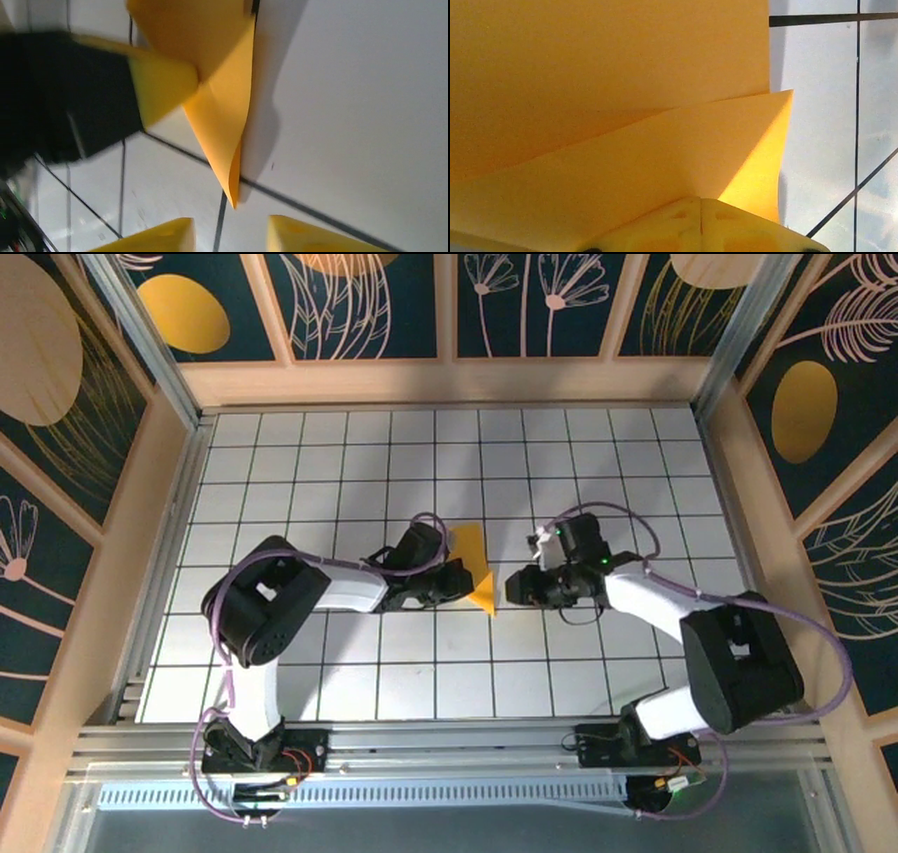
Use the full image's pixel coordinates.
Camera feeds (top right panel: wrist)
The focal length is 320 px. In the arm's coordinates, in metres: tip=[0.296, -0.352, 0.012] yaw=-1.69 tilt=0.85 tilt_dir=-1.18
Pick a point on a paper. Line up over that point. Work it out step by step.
Paper: at (596, 23)
Where the gripper would land: (692, 212)
Error right in the picture ≈ -0.029 m
Error up in the picture ≈ 0.053 m
Picture right, in the arm's axes = (cos(yaw), sin(yaw)) = (cos(-1.69), sin(-1.69)) = (-0.119, -0.993)
Picture up, in the arm's axes = (-sin(yaw), cos(yaw)) = (0.993, -0.119)
Move = error right × picture right + error up × picture up = -0.029 × (-0.119, -0.993) + 0.053 × (0.993, -0.119) = (0.056, 0.022) m
New position = tip + move = (0.296, -0.352) + (0.056, 0.022) = (0.352, -0.330) m
Length of the move = √(0.056² + 0.022²) = 0.060 m
Already lined up (within 0.02 m)? 0.060 ≥ 0.02, so no
